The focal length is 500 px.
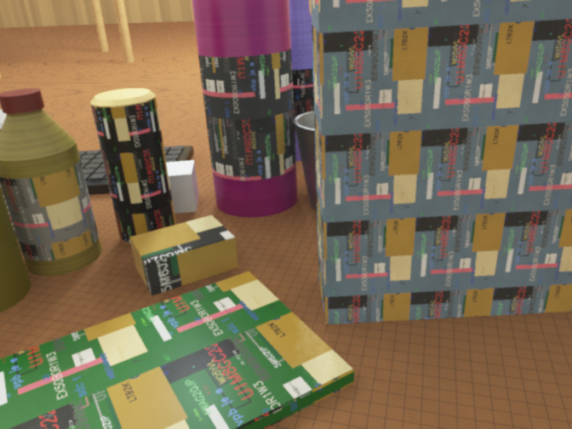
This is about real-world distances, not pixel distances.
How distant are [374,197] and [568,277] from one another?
14.4cm

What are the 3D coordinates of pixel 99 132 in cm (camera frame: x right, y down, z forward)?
(-15.5, -6.8, 41.5)

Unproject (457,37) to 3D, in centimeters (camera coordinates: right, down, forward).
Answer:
(9.0, -9.3, 26.2)

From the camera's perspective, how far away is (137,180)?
0.426 meters

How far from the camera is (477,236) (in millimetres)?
313

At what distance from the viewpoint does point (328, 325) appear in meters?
0.340

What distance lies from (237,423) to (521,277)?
0.665ft

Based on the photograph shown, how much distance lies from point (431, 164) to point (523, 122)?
0.055 meters

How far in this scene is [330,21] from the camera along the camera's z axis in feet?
0.844

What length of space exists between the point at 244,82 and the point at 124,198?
14.6cm

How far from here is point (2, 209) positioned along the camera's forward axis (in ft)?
1.206

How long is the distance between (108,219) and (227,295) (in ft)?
0.706

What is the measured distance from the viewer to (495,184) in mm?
298

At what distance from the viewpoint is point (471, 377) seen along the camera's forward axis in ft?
0.952

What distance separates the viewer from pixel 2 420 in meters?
0.266

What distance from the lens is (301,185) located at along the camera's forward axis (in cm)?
57.1

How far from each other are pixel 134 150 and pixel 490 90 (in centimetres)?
27.7

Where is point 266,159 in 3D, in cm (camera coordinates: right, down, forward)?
(-1.8, -5.2, 47.7)
